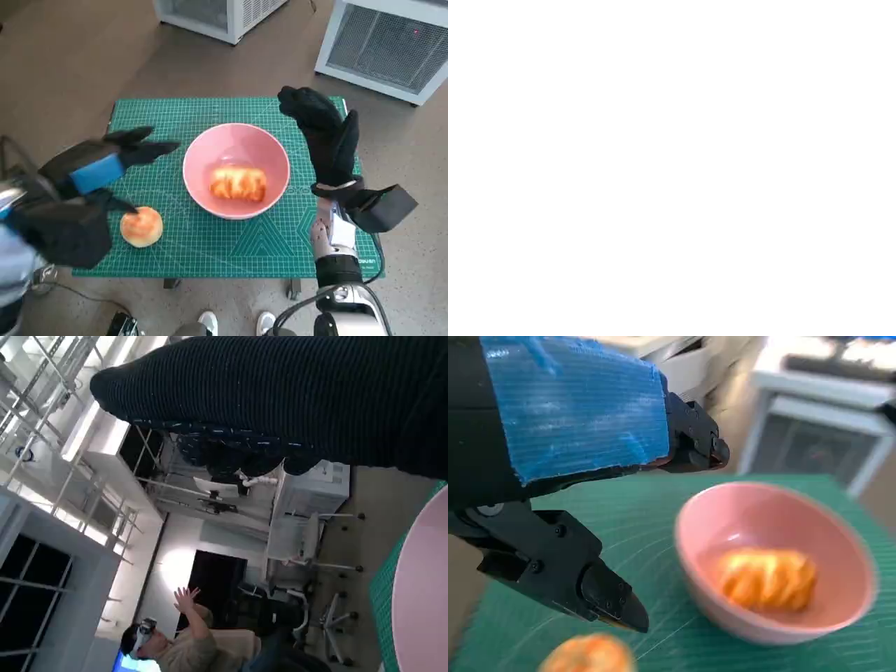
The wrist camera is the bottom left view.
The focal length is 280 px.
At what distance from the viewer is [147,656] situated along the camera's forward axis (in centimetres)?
143.5

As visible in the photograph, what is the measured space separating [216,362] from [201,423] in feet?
0.06

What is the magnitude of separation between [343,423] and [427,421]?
0.69 inches

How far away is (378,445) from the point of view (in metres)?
0.07

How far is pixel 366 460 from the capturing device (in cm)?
7.3

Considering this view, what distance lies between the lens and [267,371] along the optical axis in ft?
0.25

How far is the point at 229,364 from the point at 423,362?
0.152ft

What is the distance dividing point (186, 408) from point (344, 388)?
0.149 feet

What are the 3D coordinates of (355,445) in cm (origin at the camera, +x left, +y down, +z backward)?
(-3.4, -1.5, -7.2)

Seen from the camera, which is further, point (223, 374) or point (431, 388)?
point (223, 374)

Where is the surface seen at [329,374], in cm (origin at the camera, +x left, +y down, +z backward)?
(-2.6, -3.2, -6.9)

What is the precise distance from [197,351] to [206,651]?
144.8 centimetres

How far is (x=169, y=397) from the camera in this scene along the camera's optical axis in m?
0.09

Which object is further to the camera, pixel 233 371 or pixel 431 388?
pixel 233 371

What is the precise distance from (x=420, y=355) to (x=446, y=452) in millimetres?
21

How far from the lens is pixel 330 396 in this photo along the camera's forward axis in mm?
70

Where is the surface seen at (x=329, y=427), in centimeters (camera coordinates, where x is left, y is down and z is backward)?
(-2.8, -2.0, -7.3)

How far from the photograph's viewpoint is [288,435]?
0.08m

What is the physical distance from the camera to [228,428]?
8.6 cm

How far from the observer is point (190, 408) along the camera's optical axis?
3.42 inches
